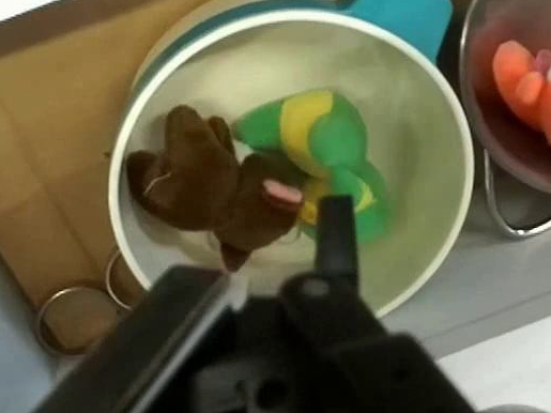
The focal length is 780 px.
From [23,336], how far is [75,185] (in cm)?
6.5

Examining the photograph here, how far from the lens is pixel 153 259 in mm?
272

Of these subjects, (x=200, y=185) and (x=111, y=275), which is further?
(x=111, y=275)

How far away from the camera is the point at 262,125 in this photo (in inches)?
11.72

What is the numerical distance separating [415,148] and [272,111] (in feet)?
0.183

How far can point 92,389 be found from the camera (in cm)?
9.9

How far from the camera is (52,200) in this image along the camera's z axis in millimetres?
320

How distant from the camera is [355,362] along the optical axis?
9.5 centimetres

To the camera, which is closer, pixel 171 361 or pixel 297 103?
pixel 171 361

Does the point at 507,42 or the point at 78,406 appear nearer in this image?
the point at 78,406

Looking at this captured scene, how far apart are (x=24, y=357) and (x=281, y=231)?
0.116 m

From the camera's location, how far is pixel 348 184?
290mm

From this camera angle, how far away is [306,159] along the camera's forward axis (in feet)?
0.955

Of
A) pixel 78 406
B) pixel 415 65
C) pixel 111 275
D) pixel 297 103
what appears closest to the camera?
pixel 78 406

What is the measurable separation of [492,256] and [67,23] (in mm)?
181

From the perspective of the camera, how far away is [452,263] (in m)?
0.303

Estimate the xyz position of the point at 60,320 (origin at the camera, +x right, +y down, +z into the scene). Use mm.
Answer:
(-89, 47, 343)

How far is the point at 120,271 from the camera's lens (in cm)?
33.9

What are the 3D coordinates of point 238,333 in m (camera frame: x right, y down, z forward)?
(-0.005, 0.019, 0.121)

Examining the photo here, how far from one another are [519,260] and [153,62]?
0.151m

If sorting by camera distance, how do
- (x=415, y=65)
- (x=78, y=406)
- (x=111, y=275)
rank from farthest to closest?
(x=111, y=275) → (x=415, y=65) → (x=78, y=406)

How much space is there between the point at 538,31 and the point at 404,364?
0.226 meters

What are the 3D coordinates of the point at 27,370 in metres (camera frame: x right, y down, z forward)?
(-0.096, 0.064, 0.323)
